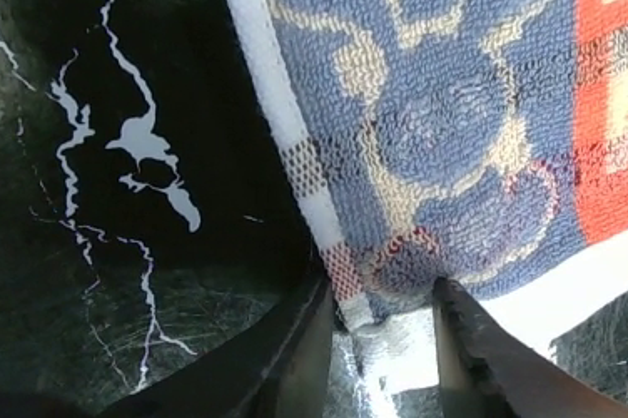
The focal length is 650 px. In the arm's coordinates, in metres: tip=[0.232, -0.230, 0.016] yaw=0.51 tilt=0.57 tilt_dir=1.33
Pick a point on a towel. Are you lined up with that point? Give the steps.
Towel: at (570, 49)
Where the gripper would land: (378, 296)
Error right in the picture ~ 0.043 m
Error up in the picture ~ 0.054 m
Picture right, in the arm's axes = (cos(yaw), sin(yaw)) = (cos(0.51), sin(0.51)) = (0.873, 0.488)
Picture up, in the arm's axes = (-sin(yaw), cos(yaw)) = (-0.488, 0.873)
Move = error right * picture right + error up * picture up = 0.043 * (0.873, 0.488) + 0.054 * (-0.488, 0.873) = (0.011, 0.068) m
Goal = tip + move = (0.232, -0.230) + (0.011, 0.068) = (0.243, -0.162) m
Distance to move = sqrt(0.011**2 + 0.068**2) = 0.069 m
Lined up (within 0.02 m)? 0.069 >= 0.02, so no
